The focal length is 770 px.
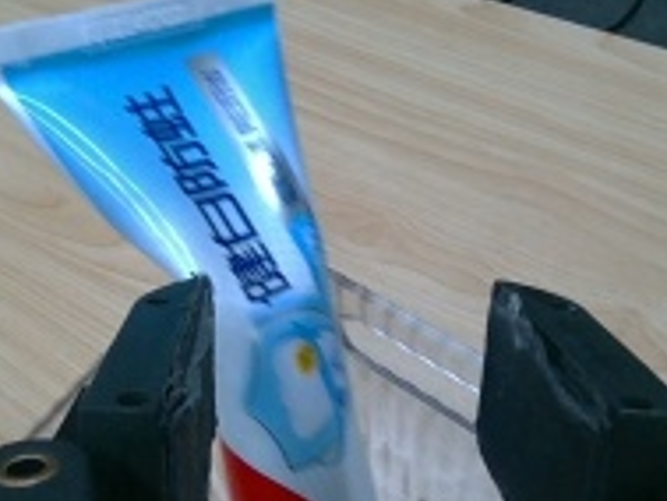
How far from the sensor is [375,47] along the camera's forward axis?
0.406m

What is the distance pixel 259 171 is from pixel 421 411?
0.208ft

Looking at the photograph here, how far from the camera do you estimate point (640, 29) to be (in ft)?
4.870

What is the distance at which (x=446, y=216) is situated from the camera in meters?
0.323

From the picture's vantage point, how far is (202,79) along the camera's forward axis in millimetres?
139

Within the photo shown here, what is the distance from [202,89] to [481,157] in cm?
22.5

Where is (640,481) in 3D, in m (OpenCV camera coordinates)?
(0.030, 0.023, 0.074)

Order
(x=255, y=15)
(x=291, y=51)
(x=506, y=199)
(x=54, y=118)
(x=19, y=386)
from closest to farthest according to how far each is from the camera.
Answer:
(x=54, y=118) → (x=255, y=15) → (x=19, y=386) → (x=506, y=199) → (x=291, y=51)

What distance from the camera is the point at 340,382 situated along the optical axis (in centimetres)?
13.6

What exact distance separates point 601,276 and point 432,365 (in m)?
0.168

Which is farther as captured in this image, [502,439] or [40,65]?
[40,65]

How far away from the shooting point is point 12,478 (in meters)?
0.065

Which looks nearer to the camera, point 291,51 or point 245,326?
point 245,326

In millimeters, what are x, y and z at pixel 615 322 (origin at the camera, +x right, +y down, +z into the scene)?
(101, 27, 281)

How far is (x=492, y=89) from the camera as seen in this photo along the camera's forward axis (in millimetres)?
375

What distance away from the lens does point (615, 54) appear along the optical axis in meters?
0.387

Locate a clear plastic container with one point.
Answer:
[425,407]

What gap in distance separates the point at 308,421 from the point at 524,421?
0.149 ft
